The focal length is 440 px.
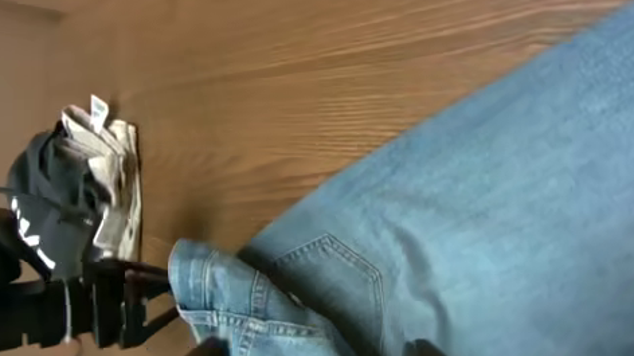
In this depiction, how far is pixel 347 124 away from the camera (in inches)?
15.37

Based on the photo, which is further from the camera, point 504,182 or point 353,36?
point 353,36

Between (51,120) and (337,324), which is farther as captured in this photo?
(51,120)

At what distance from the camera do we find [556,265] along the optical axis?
274mm

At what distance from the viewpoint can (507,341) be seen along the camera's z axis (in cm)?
29.1

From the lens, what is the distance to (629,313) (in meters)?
0.247

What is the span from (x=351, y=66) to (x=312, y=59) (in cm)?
4.9

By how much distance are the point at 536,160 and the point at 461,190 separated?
5.4 centimetres

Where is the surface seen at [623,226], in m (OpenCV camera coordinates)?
(0.179, 0.028, 0.252)

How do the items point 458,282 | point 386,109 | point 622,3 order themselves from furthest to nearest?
point 386,109, point 458,282, point 622,3

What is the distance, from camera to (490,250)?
301 millimetres

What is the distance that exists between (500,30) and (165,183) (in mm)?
453

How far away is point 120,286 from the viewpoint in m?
0.400

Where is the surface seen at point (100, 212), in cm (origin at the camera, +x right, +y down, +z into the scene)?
(-30.3, 4.9, 60.3)

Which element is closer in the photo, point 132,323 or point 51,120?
point 132,323

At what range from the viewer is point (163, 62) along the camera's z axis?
60.3cm

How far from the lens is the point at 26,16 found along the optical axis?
87.7 cm

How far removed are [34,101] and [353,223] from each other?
82.7 centimetres

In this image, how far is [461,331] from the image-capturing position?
0.313m

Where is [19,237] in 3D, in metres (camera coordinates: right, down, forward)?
(-0.256, 0.051, 0.368)

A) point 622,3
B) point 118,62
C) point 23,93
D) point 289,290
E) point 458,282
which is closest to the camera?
point 622,3

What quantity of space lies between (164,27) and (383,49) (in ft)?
1.200

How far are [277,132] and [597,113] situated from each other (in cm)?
27.9
